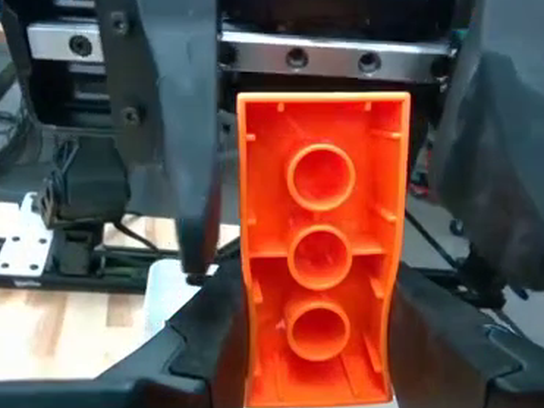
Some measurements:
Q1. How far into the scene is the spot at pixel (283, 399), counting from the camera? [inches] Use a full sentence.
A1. From the viewpoint of this photo, the spot at pixel (283, 399) is 4.0 in away.

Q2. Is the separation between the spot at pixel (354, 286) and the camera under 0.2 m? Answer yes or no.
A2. Yes

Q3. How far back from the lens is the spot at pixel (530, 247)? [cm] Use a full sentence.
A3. Relative to the camera, the spot at pixel (530, 247) sits at a depth of 7.5 cm.

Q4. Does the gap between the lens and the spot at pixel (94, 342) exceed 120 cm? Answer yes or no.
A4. No

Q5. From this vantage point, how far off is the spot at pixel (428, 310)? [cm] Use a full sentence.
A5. The depth of the spot at pixel (428, 310) is 7.9 cm.

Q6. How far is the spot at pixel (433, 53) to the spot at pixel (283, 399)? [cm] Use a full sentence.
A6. The straight-line distance between the spot at pixel (433, 53) and the spot at pixel (283, 399) is 10.0 cm.

